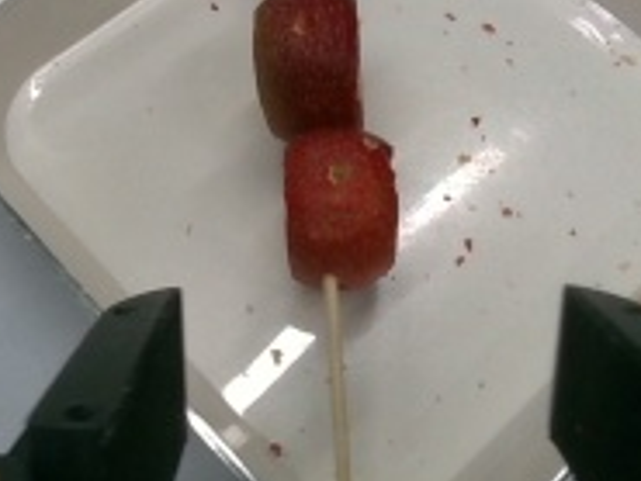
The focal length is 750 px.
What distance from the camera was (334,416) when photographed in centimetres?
13.4

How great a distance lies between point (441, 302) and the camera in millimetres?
156

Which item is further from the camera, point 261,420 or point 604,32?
point 604,32

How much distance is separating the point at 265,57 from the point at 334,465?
80 mm

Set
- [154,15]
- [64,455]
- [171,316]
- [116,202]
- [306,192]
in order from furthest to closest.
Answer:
[154,15]
[116,202]
[306,192]
[171,316]
[64,455]

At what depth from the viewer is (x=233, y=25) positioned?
0.182 m

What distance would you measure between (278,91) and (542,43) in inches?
2.94

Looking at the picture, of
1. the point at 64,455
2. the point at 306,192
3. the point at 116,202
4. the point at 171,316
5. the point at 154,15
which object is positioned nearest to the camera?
the point at 64,455

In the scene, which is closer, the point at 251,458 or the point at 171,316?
the point at 171,316

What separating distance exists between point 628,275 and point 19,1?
14.4 centimetres

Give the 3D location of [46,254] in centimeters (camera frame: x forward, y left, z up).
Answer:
(13.8, 5.1, -0.3)

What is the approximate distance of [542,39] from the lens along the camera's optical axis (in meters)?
0.187

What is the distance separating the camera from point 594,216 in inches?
6.61

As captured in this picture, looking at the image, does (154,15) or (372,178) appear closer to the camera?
(372,178)

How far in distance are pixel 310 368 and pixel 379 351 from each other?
1.5 centimetres

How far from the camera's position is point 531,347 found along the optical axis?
0.154m

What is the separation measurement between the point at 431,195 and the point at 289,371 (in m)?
0.051

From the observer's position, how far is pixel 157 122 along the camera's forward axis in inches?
6.68

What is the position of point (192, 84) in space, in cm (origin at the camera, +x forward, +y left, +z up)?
(17.5, 3.0, 3.6)

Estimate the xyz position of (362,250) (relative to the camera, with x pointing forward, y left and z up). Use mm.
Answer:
(133, -7, -2)

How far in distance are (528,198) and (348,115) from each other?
0.153 ft

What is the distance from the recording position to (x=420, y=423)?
14.5 centimetres

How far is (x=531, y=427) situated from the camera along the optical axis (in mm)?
147
